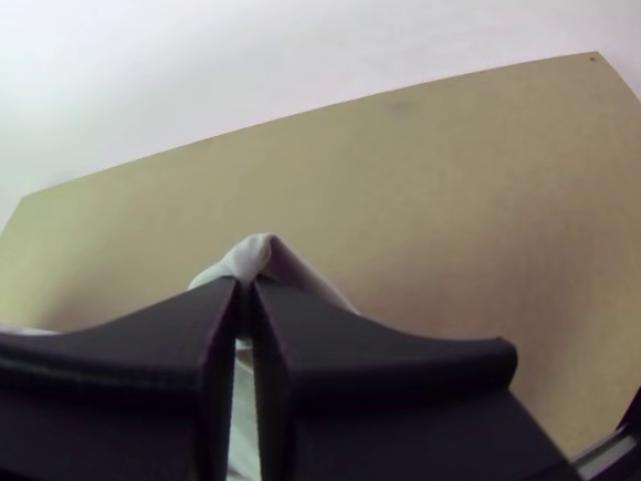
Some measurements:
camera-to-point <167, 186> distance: 0.527m
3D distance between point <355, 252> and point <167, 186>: 0.324m
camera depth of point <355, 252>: 0.354m
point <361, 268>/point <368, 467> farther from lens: Point <361, 268>
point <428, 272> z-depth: 0.316m
